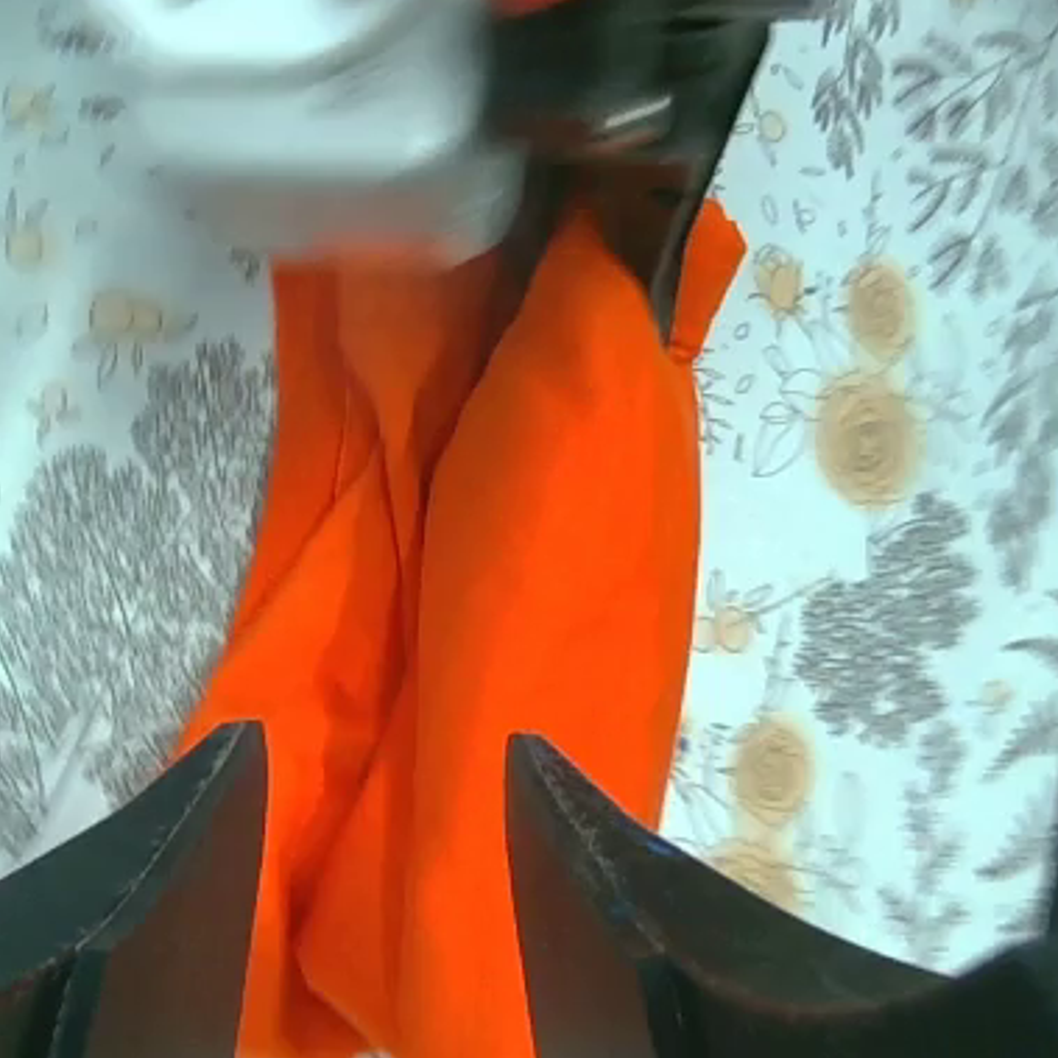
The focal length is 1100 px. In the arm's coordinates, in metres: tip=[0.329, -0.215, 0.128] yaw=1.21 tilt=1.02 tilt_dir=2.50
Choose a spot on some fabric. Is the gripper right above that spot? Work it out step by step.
Fabric: pixel (478, 554)
Where the gripper would land: (189, 736)
Offset right in the picture ≈ 0.049 m
Offset up in the picture ≈ 0.039 m
Picture right, in the arm's axes = (cos(yaw), sin(yaw)) = (cos(1.21), sin(1.21)) = (0.353, 0.936)
Picture up, in the arm's axes = (-sin(yaw), cos(yaw)) = (-0.936, 0.353)
Move = offset right × picture right + offset up × picture up = 0.049 × (0.353, 0.936) + 0.039 × (-0.936, 0.353) = (-0.019, 0.060) m
Target = tip + move = (0.329, -0.215) + (-0.019, 0.060) = (0.310, -0.155) m
Distance to move = √((-0.019)² + 0.060²) = 0.063 m
Lined up (within 0.02 m)? 0.063 ≥ 0.02, so no
